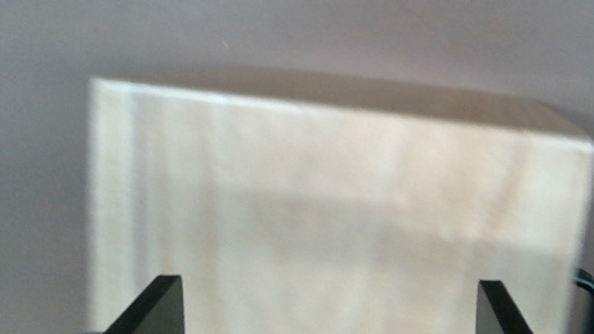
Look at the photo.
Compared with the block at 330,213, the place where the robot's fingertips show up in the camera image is lower.
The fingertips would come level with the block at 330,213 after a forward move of 9 centimetres.
